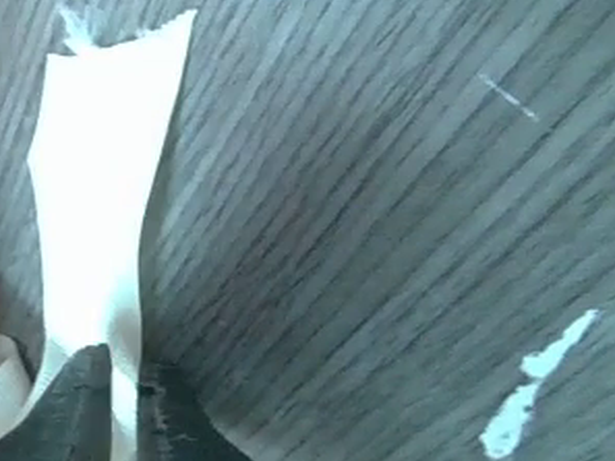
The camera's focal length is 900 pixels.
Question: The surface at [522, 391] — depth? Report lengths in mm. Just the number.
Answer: 115

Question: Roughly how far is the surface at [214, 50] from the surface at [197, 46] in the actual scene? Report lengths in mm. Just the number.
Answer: 3

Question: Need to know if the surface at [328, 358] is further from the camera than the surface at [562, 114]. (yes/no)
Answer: yes

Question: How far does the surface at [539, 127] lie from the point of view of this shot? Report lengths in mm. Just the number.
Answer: 102

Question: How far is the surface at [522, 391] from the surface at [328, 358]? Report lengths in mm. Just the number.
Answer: 27

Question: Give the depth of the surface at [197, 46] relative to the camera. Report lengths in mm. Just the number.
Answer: 119

